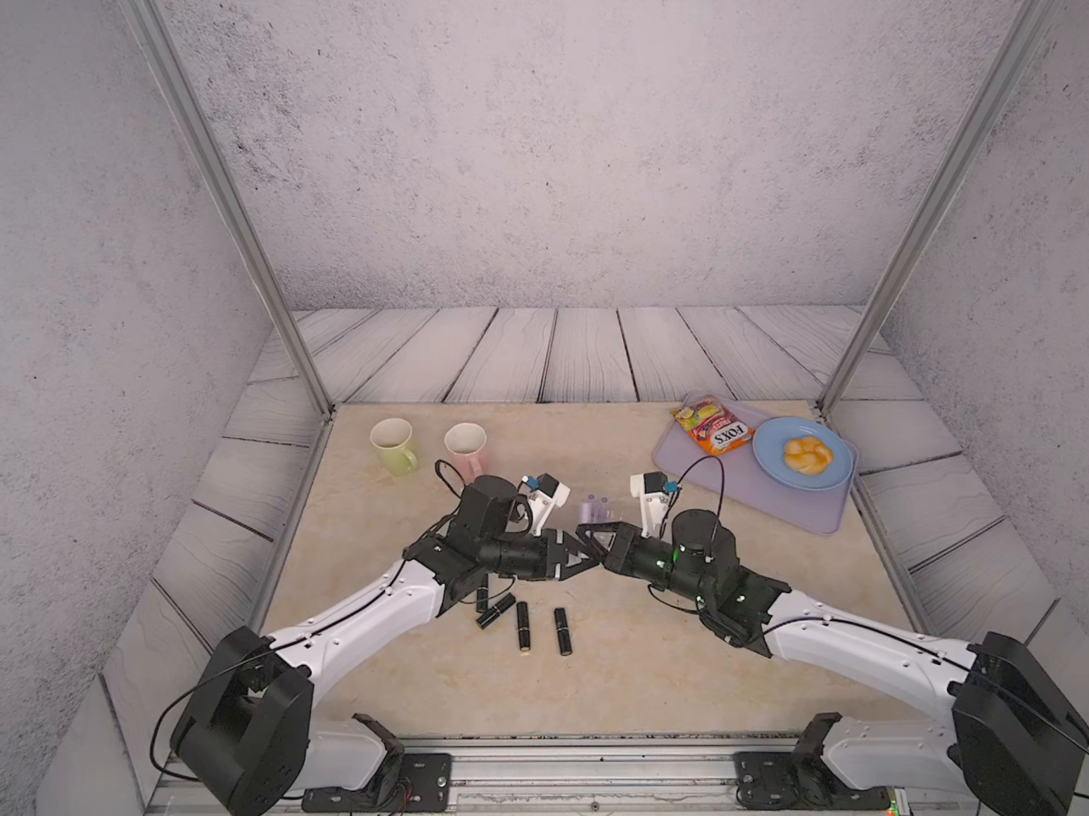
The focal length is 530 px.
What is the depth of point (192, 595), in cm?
80.9
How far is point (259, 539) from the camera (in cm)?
100.5
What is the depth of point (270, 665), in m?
0.45
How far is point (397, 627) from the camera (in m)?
0.54
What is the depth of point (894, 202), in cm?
91.8
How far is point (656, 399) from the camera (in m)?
1.27
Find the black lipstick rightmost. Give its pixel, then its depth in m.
(563, 628), 0.883 m
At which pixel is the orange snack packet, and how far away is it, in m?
(710, 424), 1.148 m
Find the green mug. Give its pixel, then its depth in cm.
(388, 436), 106.9 cm
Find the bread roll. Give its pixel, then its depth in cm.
(807, 455), 108.9 cm
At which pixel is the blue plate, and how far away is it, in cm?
(804, 455), 108.3 cm
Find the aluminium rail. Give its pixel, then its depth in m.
(494, 782), 0.759 m
